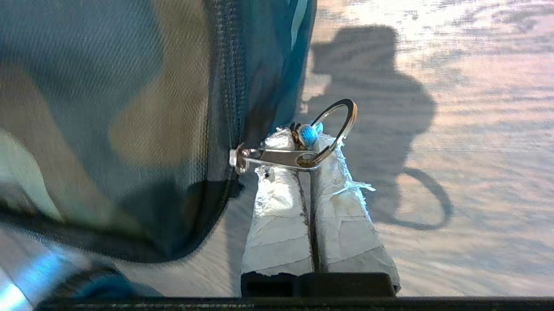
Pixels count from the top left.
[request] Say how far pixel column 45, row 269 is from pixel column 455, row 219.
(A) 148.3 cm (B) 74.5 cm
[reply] (B) 74.5 cm
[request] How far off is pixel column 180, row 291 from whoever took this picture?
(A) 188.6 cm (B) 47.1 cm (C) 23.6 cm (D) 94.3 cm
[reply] (B) 47.1 cm
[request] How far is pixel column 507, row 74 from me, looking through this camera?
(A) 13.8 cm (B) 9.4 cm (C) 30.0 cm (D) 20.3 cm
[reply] (D) 20.3 cm
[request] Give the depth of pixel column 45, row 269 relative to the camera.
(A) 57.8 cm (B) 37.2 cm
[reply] (A) 57.8 cm
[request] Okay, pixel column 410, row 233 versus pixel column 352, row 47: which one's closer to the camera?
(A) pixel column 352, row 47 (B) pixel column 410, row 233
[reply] (A) pixel column 352, row 47
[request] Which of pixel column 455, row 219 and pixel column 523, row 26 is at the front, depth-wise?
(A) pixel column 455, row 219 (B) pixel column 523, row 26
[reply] (B) pixel column 523, row 26
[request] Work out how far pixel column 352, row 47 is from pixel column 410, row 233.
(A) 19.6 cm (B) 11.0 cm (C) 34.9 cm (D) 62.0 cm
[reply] (A) 19.6 cm
